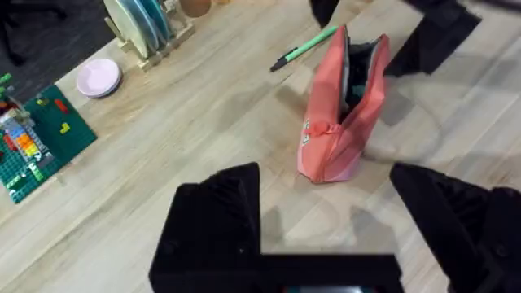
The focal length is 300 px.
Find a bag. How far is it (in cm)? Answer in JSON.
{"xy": [337, 155], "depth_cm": 37.5}
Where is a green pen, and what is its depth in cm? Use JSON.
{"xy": [297, 51], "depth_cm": 51.2}
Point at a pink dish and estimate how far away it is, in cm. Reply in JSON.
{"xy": [98, 80], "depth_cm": 53.9}
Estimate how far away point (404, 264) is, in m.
0.382
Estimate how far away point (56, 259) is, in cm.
43.6
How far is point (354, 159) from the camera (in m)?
0.415
